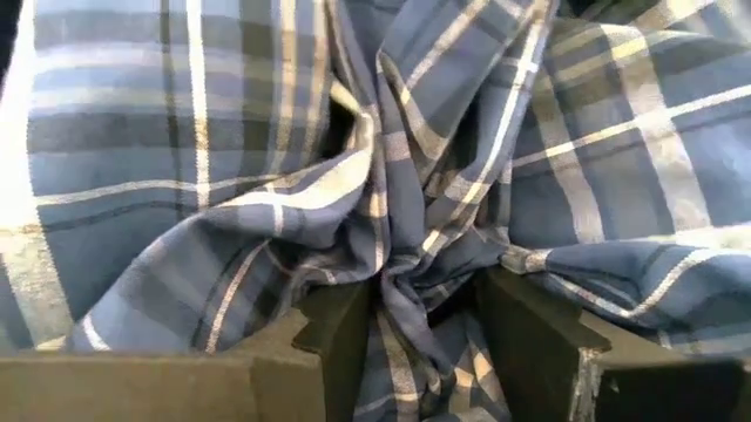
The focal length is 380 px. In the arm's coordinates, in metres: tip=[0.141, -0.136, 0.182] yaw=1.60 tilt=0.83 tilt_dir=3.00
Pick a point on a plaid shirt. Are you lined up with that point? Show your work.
Plaid shirt: at (405, 307)
Spot straight below the gripper: (413, 280)
Error right in the picture ≈ -0.006 m
Error up in the picture ≈ -0.012 m
Picture right, in the arm's axes = (cos(yaw), sin(yaw)) = (cos(1.60), sin(1.60)) = (-0.029, 1.000)
Picture up, in the arm's axes = (-sin(yaw), cos(yaw)) = (-1.000, -0.029)
Move = error right × picture right + error up × picture up = -0.006 × (-0.029, 1.000) + (-0.012) × (-1.000, -0.029) = (0.012, -0.006) m
Goal = tip + move = (0.141, -0.136) + (0.012, -0.006) = (0.153, -0.142) m
Distance to move = √(0.012² + (-0.006)²) = 0.013 m
Lined up (within 0.02 m)? 0.013 < 0.02, so yes
